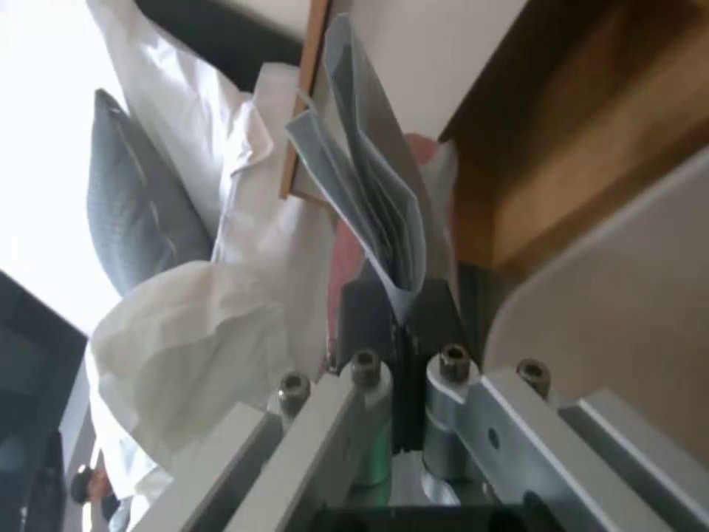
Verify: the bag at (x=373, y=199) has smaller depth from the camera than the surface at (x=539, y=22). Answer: yes
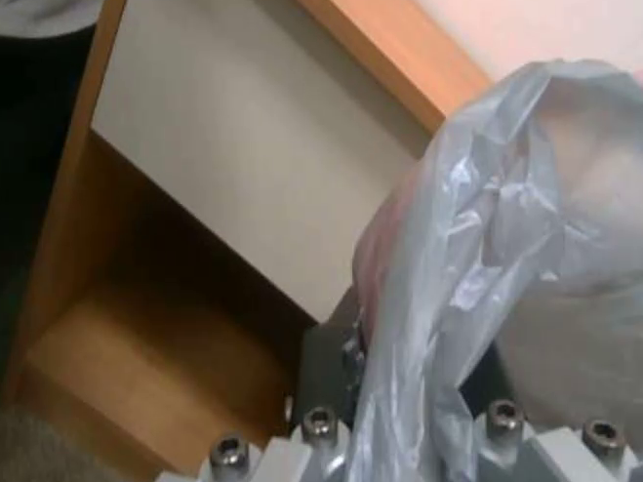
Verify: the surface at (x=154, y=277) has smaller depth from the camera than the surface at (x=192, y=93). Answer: no
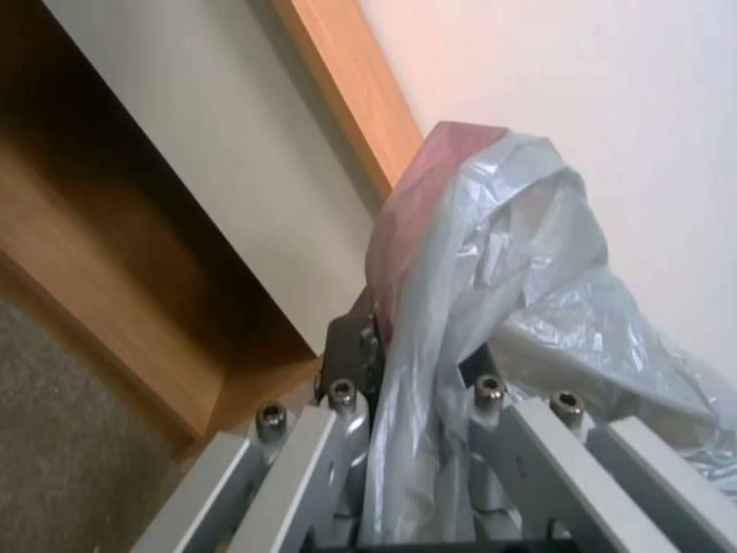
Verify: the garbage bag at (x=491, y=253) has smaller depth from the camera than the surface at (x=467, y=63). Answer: yes
